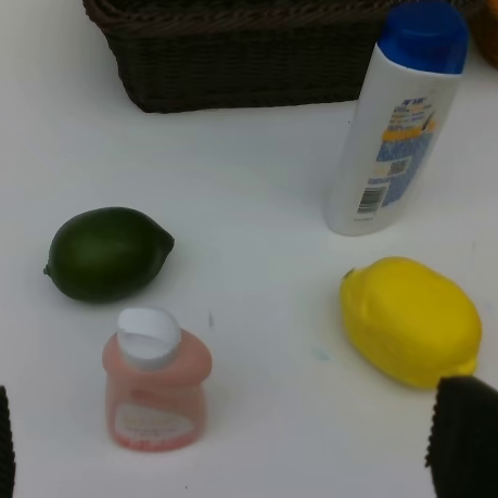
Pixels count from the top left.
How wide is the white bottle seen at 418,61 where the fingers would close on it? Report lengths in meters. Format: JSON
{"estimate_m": 0.053}
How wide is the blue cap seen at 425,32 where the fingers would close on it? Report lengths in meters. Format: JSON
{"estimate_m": 0.044}
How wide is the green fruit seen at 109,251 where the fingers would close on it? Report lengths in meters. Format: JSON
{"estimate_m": 0.067}
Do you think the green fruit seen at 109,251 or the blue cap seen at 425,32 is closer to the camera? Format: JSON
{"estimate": "blue cap"}
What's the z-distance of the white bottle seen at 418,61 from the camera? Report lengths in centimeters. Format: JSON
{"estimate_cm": 35.7}
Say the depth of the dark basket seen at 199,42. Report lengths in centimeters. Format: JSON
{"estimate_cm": 49.1}
